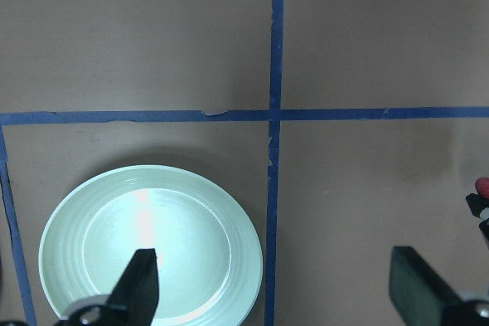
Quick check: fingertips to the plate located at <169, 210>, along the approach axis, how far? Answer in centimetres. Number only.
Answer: 18.6
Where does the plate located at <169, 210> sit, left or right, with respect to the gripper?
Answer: left
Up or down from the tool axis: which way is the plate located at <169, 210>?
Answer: down
